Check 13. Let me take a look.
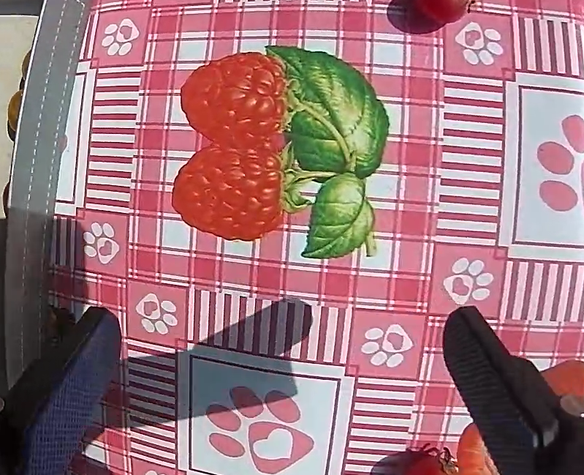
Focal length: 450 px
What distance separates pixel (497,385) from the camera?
82 mm
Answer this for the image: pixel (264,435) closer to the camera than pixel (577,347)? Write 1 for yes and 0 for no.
0
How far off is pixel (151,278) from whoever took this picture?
189 mm
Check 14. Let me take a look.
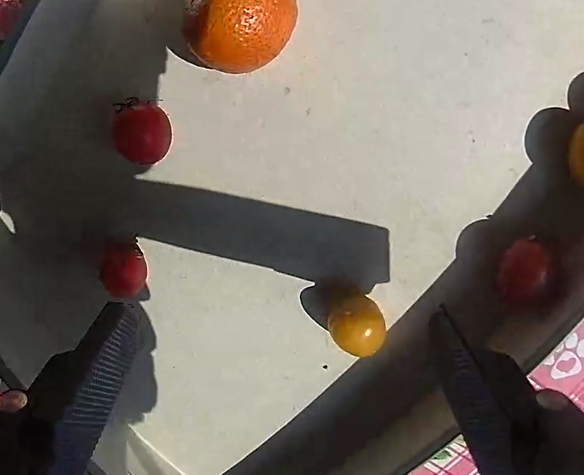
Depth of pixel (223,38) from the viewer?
117 mm
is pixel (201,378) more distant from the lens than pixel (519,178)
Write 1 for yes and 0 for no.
1
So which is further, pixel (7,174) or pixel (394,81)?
pixel (7,174)
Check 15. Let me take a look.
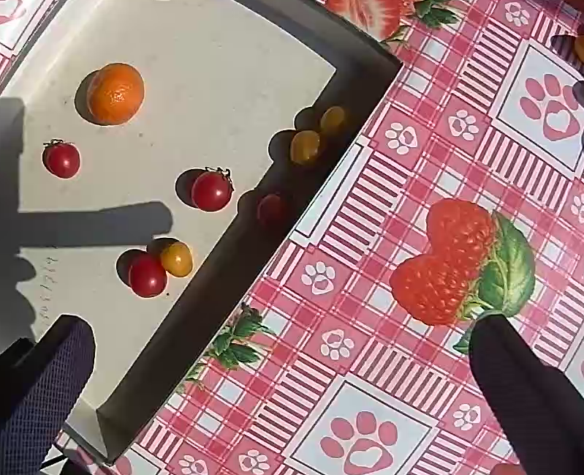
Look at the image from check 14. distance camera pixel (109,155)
170 mm
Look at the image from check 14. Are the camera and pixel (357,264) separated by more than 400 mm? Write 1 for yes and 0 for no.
0
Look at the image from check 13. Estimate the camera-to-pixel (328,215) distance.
174 mm
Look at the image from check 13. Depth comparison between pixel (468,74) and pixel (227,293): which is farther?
pixel (227,293)
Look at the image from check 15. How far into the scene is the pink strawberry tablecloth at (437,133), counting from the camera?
256 mm
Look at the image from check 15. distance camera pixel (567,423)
69 mm
